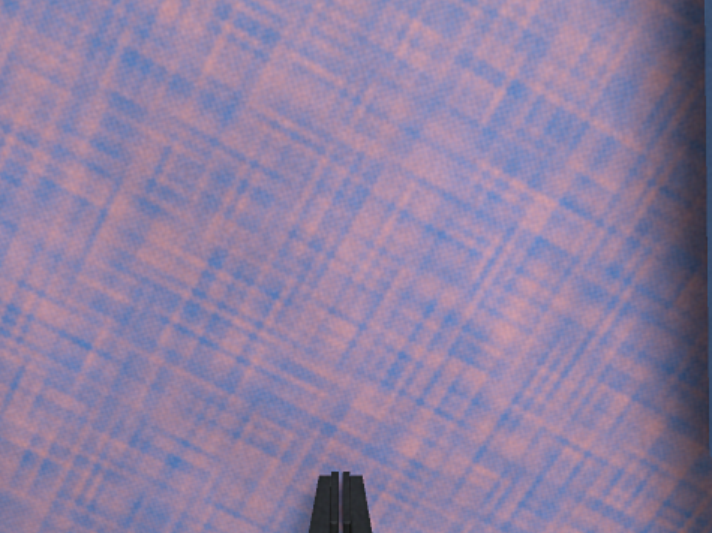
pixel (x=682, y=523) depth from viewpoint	137 mm
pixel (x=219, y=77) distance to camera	119 mm
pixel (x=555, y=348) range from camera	129 mm
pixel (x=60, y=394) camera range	133 mm
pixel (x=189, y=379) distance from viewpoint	132 mm
